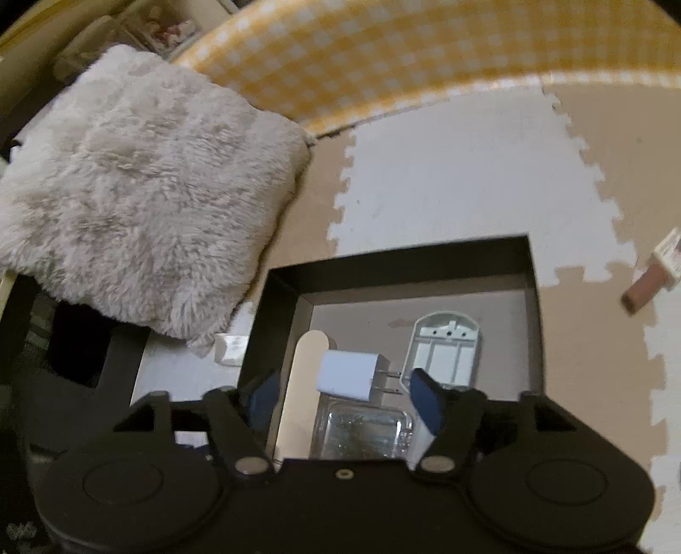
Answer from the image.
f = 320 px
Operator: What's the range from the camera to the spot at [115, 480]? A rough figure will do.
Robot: around 0.04m
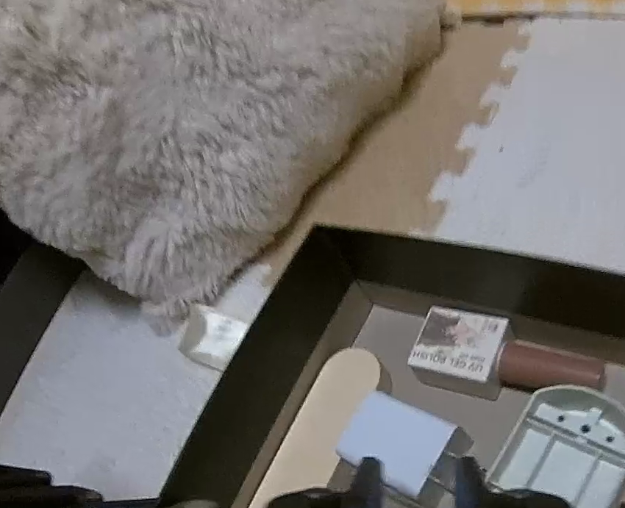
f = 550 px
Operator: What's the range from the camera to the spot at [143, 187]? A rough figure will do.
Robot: around 0.33m
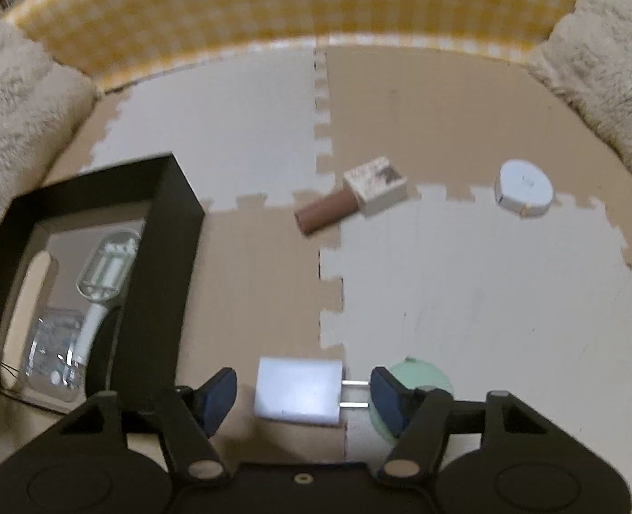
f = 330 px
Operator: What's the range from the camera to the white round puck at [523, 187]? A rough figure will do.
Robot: around 0.23m
